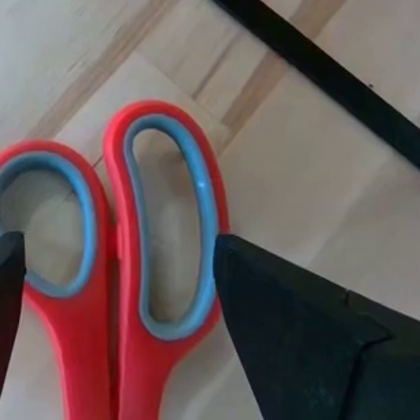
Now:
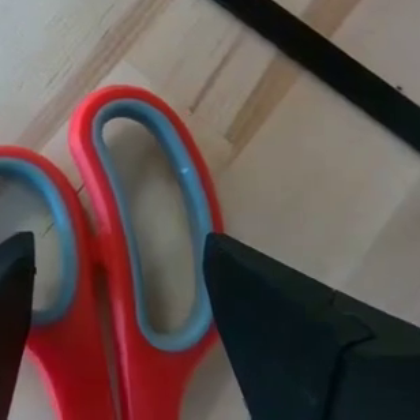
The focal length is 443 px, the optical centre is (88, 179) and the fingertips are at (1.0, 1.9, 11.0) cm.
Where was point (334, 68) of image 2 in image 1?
[318, 70]
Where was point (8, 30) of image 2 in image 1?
[35, 21]
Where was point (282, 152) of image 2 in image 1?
[271, 136]
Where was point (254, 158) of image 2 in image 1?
[247, 142]
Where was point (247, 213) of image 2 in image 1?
[244, 198]
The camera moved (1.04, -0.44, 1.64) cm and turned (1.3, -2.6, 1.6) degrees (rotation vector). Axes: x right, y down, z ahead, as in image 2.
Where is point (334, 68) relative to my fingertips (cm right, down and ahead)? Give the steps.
Match in image 1: (318, 70)
Lens distortion: small
Without the rotation = (318, 70) rotated by (-1.3, 2.6, -1.6) degrees = (340, 71)
Parallax in x = 340 - 334 = 6 px, too small to triangulate
Depth by eye ≈ 12.1 cm
Right of the camera = (x - centre x) * depth / focal length = (334 - 88) * 12.1 / 443 = 6.7 cm
Down from the camera = (y - centre y) * depth / focal length = (68 - 179) * 12.1 / 443 = -3.0 cm
Offset = (right, down, depth) - fingertips = (6.7, -3.0, 12.1) - (1.0, 1.9, 11.0) = (5.7, -4.9, 1.1) cm
Between the fingers? no
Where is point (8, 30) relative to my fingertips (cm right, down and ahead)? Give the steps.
Match in image 1: (35, 21)
Lens distortion: small
Without the rotation = (35, 21) rotated by (-1.3, 2.6, -1.6) degrees = (51, 34)
Parallax in x = 51 - 8 = 43 px
Pixels from centre = 51 - 88 = -37 px
Depth = (focal length * move right - pixels from centre * move ahead) / parallax = (443 * 1.04 - (-37) * 1.64) / 43 = (460.72 - (-60.68)) / 43 = 521.4 / 43 = 12.1 cm
Right of the camera = (x - centre x) * depth / focal length = (8 - 88) * 12.1 / 443 = -2.2 cm
Down from the camera = (y - centre y) * depth / focal length = (30 - 179) * 12.1 / 443 = -4.1 cm
Offset = (right, down, depth) - fingertips = (-2.2, -4.1, 12.1) - (1.0, 1.9, 11.0) = (-3.2, -6.0, 1.1) cm
Between the fingers? no
